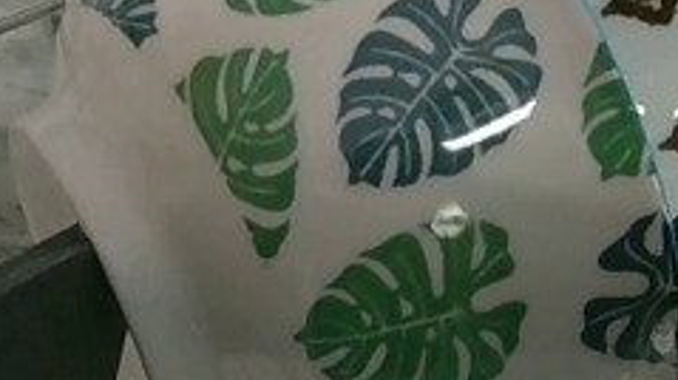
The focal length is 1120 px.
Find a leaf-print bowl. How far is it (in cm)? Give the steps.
Position in the image: (333, 112)
Edges: (116, 293), (612, 61)
Size in pixels = sqrt((612 - 116)**2 + (293 - 61)**2) = 548 px
Actual size ~ 6.4 cm
Depth = focal length * actual size / size in pixels = 1120 * 6.4 / 548 = 13.1 cm
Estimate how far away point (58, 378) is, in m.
0.12
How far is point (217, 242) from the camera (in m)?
0.13
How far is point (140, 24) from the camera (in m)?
0.14
